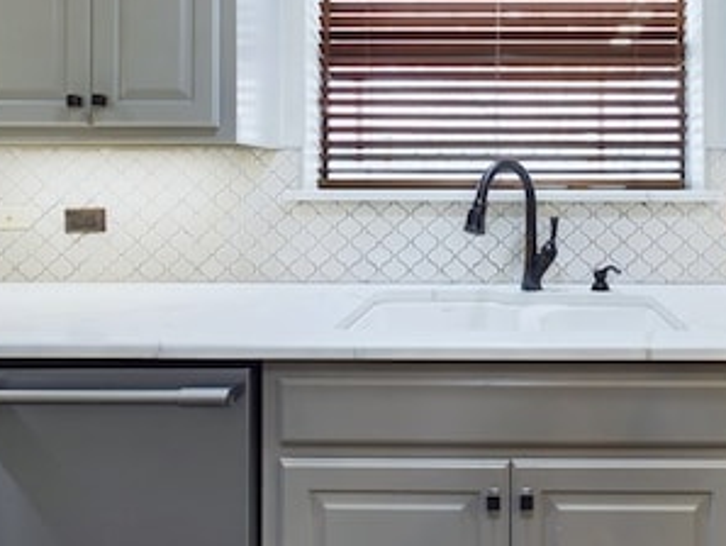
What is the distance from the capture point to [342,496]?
61.0 inches

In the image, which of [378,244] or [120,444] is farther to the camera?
[378,244]

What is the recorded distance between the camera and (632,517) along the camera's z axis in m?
1.44

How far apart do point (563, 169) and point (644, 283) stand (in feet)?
1.38

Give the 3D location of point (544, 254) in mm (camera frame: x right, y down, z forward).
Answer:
(512, -50, 2034)

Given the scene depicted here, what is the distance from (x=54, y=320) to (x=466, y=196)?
3.47ft

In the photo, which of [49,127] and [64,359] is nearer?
[64,359]

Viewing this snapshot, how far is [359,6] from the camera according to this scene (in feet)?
7.43

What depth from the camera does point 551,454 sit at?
1454 mm

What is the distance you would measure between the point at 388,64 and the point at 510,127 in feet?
1.40

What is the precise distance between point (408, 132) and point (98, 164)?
0.90 meters

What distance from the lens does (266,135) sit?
216 centimetres

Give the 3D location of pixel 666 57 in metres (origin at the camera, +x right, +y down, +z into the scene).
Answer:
(0.93, -0.66, 2.09)

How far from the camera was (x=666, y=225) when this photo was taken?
2.05m

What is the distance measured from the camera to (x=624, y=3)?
6.87 feet

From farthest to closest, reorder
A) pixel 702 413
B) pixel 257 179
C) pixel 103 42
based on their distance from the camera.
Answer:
pixel 257 179 → pixel 103 42 → pixel 702 413

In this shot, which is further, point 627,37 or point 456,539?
point 627,37

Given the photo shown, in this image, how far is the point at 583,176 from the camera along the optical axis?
2164 millimetres

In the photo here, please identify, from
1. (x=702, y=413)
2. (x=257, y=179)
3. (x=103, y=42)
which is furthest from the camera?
(x=257, y=179)

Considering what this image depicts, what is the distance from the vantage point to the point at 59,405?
63.8 inches

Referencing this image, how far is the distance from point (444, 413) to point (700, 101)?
1.25 m

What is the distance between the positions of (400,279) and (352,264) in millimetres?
150

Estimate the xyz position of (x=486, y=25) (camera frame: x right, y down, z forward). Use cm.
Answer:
(38, -76, 218)
